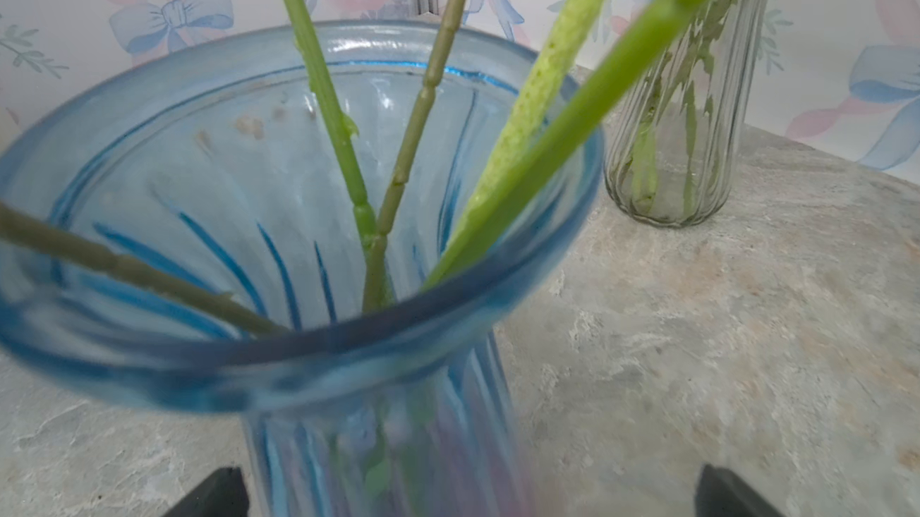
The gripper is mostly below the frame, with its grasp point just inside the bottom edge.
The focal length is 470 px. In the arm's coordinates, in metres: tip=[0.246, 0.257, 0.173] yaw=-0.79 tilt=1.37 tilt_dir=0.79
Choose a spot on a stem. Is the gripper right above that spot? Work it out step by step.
Stem: at (444, 40)
Where the gripper would land: (481, 494)
Offset right in the picture ≈ -0.010 m
Offset up in the picture ≈ 0.078 m
Picture right, in the arm's axes = (cos(yaw), sin(yaw)) = (cos(-0.79), sin(-0.79)) = (0.704, -0.710)
Picture up, in the arm's axes = (-sin(yaw), cos(yaw)) = (0.710, 0.704)
Move = offset right × picture right + offset up × picture up = -0.010 × (0.704, -0.710) + 0.078 × (0.710, 0.704) = (0.048, 0.062) m
Goal = tip + move = (0.246, 0.257) + (0.048, 0.062) = (0.294, 0.319) m
Length of the move = √(0.048² + 0.062²) = 0.078 m
Lined up (within 0.02 m)? 0.078 ≥ 0.02, so no
